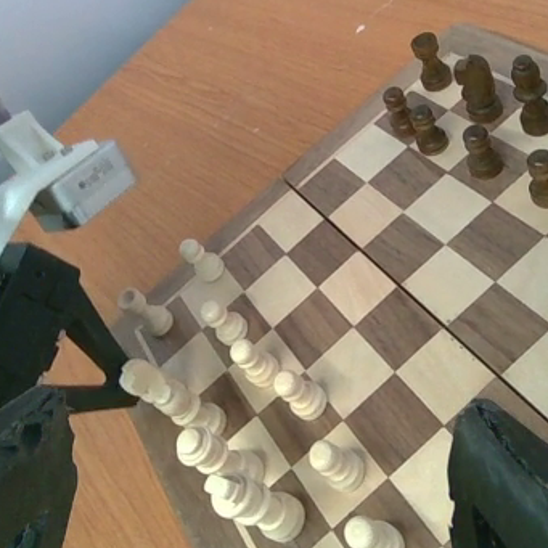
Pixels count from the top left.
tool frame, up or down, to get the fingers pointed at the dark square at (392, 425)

down

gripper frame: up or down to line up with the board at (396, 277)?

down

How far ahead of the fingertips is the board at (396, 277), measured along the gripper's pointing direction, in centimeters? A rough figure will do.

18

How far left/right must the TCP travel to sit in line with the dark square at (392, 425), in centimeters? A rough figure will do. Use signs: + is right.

5

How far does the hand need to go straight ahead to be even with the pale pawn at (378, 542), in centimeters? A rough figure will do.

7

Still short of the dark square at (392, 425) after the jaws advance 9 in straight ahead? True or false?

false

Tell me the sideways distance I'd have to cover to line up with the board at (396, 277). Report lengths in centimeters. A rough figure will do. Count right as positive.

6

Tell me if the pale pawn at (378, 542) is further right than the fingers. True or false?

true

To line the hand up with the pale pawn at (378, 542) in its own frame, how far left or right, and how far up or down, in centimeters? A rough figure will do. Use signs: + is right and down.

4, 13

